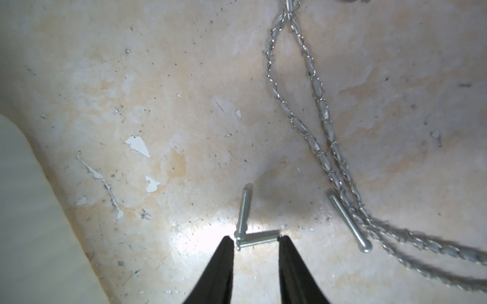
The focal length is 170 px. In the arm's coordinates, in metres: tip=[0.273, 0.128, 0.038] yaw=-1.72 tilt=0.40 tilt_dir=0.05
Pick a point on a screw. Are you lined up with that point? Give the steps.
Screw: at (239, 234)
Going straight down, the gripper lands at: (250, 222)
Error right in the image ≈ -0.008 m
Error up in the image ≈ -0.008 m
Image right, in the arm's axes = (cos(yaw), sin(yaw)) = (cos(-1.72), sin(-1.72)) = (-0.149, -0.989)
Image up, in the arm's axes = (-sin(yaw), cos(yaw)) = (0.989, -0.149)
Move = error right × image right + error up × image up = -0.008 × (-0.149, -0.989) + (-0.008) × (0.989, -0.149) = (-0.007, 0.009) m
Goal = tip + move = (0.273, 0.128) + (-0.007, 0.009) = (0.266, 0.137) m
Distance to move = √((-0.007)² + 0.009²) = 0.011 m
Lined up (within 0.02 m)? 0.011 < 0.02, so yes
